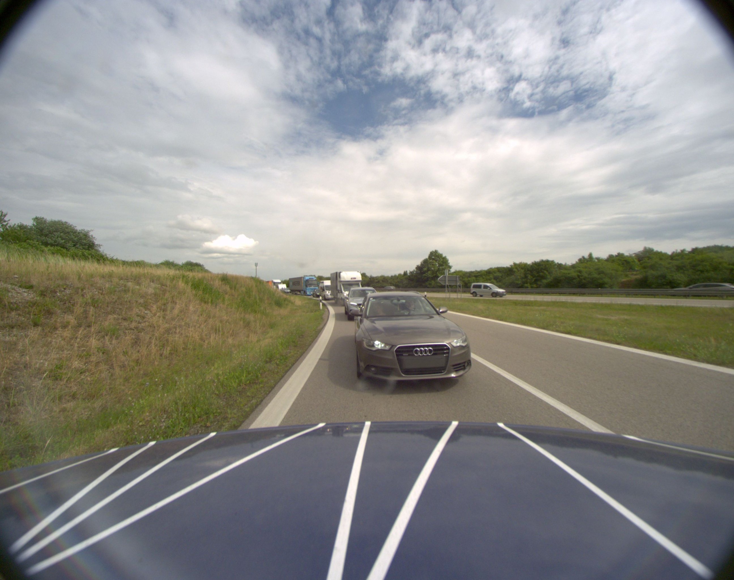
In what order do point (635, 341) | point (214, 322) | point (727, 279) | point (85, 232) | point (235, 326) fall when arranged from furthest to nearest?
1. point (85, 232)
2. point (727, 279)
3. point (235, 326)
4. point (214, 322)
5. point (635, 341)

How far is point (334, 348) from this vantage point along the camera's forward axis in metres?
7.42

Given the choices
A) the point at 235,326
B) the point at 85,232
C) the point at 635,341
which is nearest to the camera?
the point at 635,341

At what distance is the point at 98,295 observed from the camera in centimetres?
754

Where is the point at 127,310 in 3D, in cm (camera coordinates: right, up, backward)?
(-729, -54, -778)

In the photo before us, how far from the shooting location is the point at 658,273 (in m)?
38.2

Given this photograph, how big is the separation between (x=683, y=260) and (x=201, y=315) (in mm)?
63074

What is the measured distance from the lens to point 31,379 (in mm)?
4440

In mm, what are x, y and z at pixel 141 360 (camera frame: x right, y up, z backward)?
(-5490, -1640, -6241)

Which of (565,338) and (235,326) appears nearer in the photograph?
(565,338)

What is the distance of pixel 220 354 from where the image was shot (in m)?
8.22

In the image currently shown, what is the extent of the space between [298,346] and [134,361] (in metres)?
3.83

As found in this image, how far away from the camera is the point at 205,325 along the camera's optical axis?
9898 mm

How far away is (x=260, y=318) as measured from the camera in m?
13.2

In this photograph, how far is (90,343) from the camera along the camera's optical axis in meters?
5.79

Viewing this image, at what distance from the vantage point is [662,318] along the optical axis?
1460cm

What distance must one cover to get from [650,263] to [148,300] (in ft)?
203

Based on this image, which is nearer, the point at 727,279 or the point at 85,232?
the point at 727,279

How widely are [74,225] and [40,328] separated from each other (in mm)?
71181

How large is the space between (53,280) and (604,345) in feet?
48.8

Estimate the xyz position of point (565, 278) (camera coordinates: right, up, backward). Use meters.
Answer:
(36.28, 2.68, -47.50)

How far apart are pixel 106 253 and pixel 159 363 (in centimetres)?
3179

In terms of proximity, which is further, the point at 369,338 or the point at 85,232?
the point at 85,232
